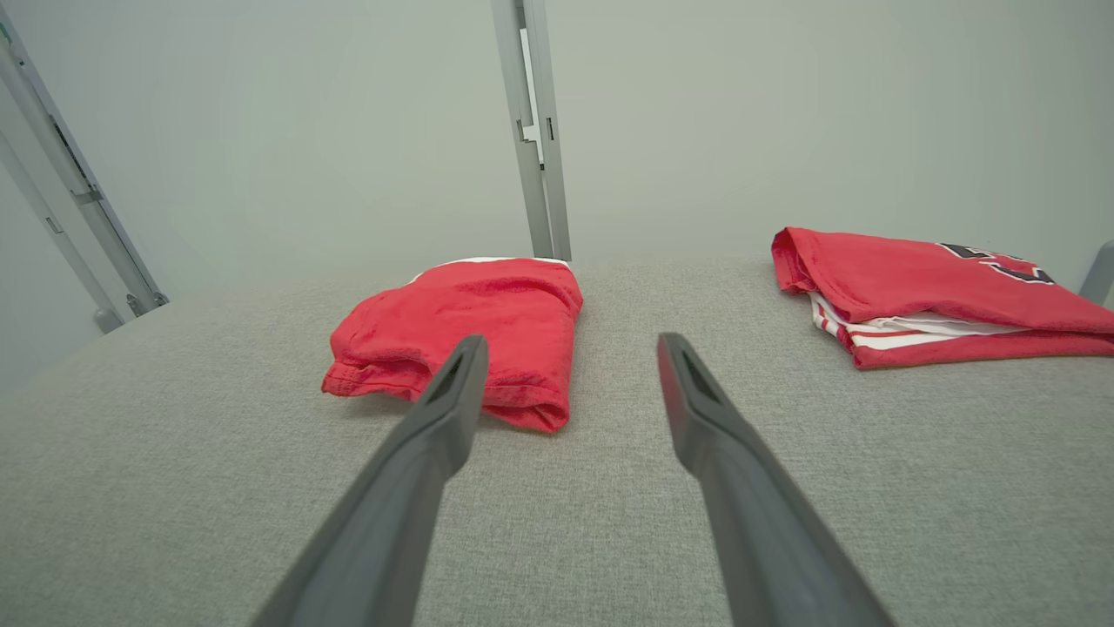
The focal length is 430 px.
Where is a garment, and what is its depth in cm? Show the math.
Location: (508, 299)
Edge pixels: (352, 311), (573, 349)
Apparent span = √((573 − 352)² + (349 − 311)²) = 224 px
True span ≈ 17.0 cm
Depth = focal length × true span ÷ apparent span = 430 × 17.0 ÷ 224 = 32.6 cm
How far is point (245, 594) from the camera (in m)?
0.21
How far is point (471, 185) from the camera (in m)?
0.80
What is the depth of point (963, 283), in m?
0.31
